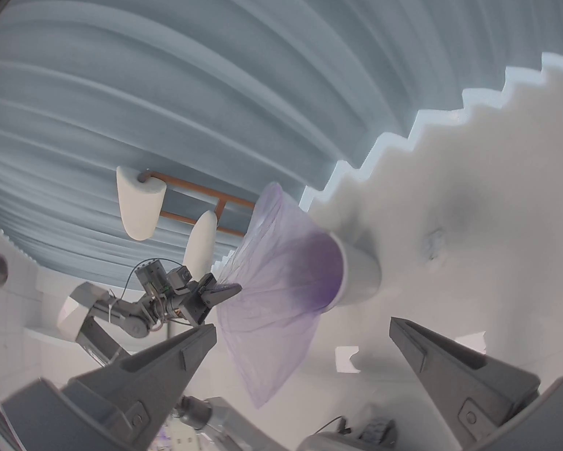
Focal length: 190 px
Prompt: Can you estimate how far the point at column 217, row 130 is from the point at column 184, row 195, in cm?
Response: Roughly 47.6 cm.

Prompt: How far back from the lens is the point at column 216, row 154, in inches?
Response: Roughly 27.7 in.

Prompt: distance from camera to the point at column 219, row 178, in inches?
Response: Estimated at 29.4 in.

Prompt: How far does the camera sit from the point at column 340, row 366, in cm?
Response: Roughly 54.4 cm from the viewpoint.

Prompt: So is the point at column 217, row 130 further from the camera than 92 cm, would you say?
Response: No.

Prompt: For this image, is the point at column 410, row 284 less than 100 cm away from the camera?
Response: Yes.

